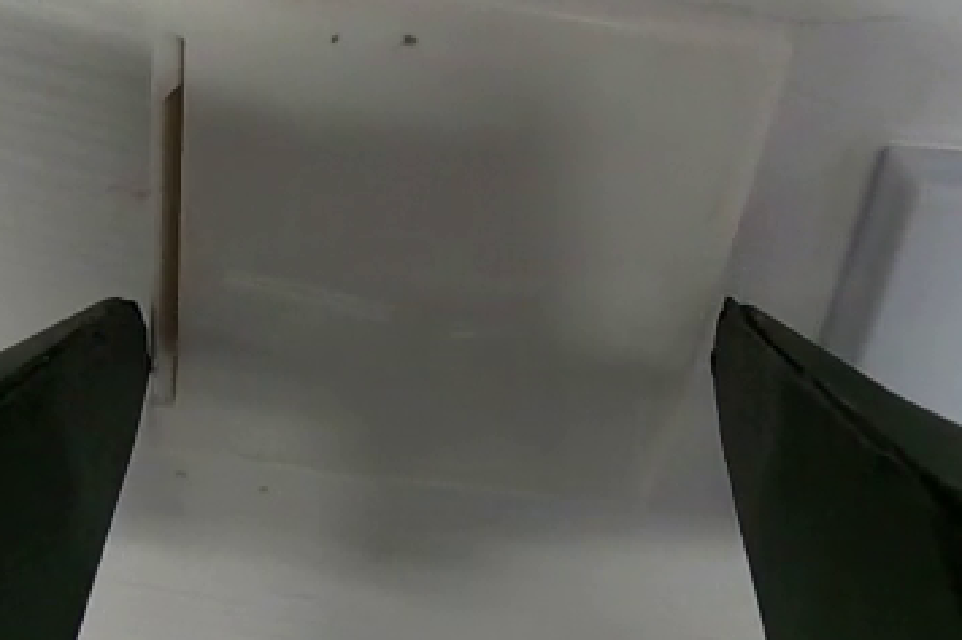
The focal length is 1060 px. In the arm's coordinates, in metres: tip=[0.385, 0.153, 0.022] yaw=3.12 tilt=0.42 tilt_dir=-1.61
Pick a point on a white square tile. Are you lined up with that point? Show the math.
White square tile: at (474, 195)
Going straight down, the gripper lands at: (428, 328)
Gap right in the picture ~ 0.006 m
Gap up in the picture ~ 0.022 m
Picture right, in the arm's axes = (cos(yaw), sin(yaw)) = (cos(3.12), sin(3.12)) = (-1.000, 0.022)
Picture up, in the arm's axes = (-sin(yaw), cos(yaw)) = (-0.022, -1.000)
Move = gap right * picture right + gap up * picture up = 0.006 * (-1.000, 0.022) + 0.022 * (-0.022, -1.000) = (-0.006, -0.022) m
New position = tip + move = (0.385, 0.153) + (-0.006, -0.022) = (0.379, 0.131) m
Distance to move = sqrt((-0.006)**2 + (-0.022)**2) = 0.023 m
Lined up (within 0.02 m)? 0.023 >= 0.02, so no
